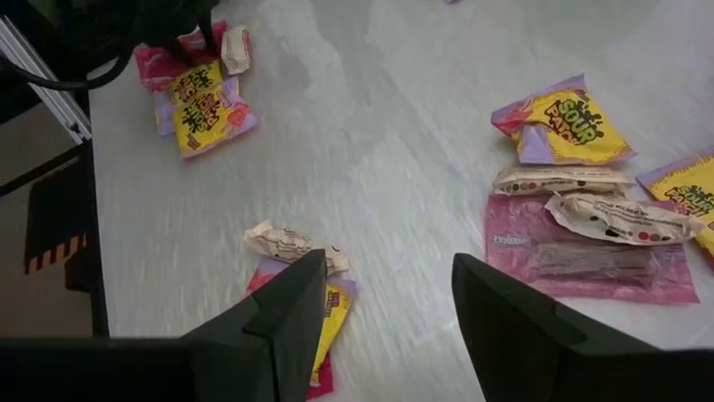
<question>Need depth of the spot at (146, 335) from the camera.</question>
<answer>Roughly 27.3 cm.</answer>
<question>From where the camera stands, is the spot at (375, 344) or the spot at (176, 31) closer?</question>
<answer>The spot at (375, 344), I think.</answer>
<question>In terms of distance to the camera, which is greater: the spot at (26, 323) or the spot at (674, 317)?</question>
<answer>The spot at (26, 323), by depth.</answer>
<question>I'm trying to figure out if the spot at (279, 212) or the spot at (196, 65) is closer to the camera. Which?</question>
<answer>the spot at (279, 212)</answer>
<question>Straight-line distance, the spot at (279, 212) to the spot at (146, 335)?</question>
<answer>roughly 13.6 cm</answer>
